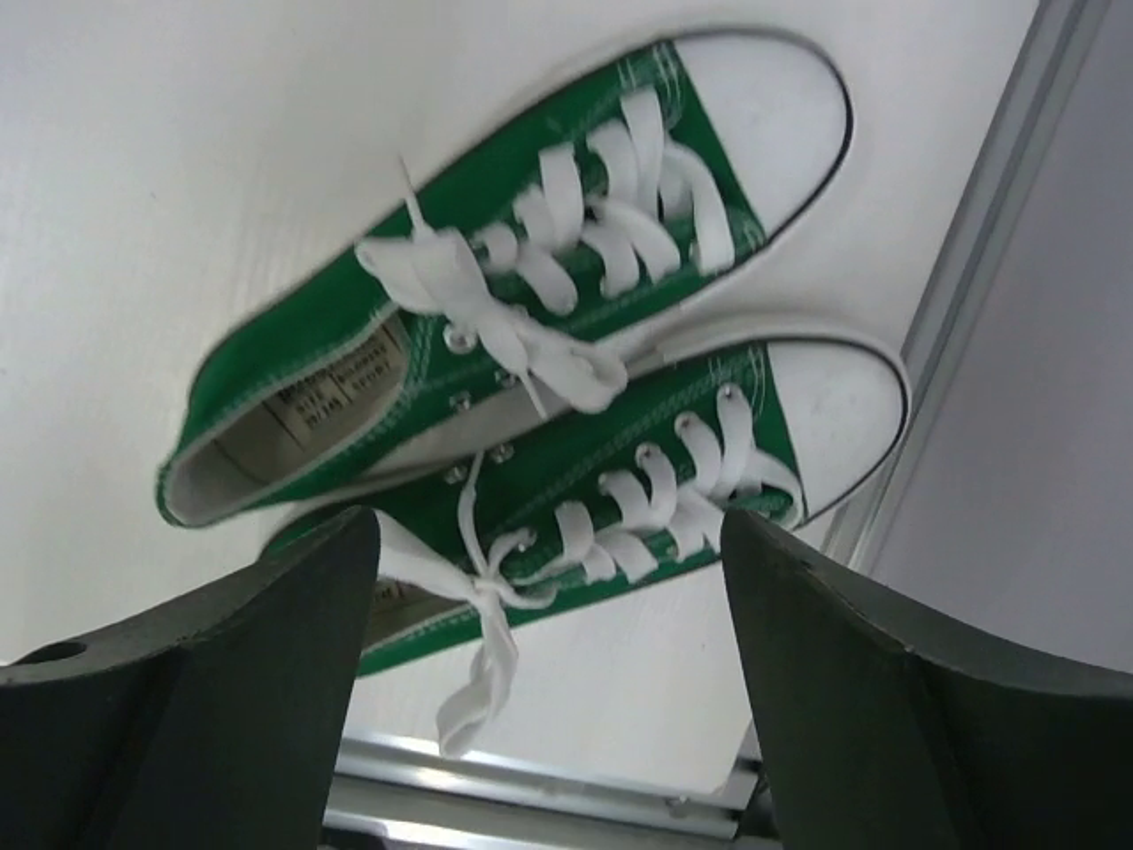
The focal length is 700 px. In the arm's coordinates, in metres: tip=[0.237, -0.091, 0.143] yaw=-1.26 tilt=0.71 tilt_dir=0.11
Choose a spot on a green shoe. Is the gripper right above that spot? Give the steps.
Green shoe: at (431, 344)
Spot straight below the gripper: (506, 438)
Offset right in the picture ≈ -0.024 m
Offset up in the picture ≈ 0.035 m
Picture right, in the arm's axes = (cos(yaw), sin(yaw)) = (cos(-1.26), sin(-1.26)) = (0.306, -0.952)
Picture up, in the arm's axes = (-sin(yaw), cos(yaw)) = (0.952, 0.306)
Move = offset right × picture right + offset up × picture up = -0.024 × (0.306, -0.952) + 0.035 × (0.952, 0.306) = (0.026, 0.034) m
New position = tip + move = (0.237, -0.091) + (0.026, 0.034) = (0.263, -0.057) m
Length of the move = √(0.026² + 0.034²) = 0.043 m
Lined up (within 0.02 m)? 0.043 ≥ 0.02, so no
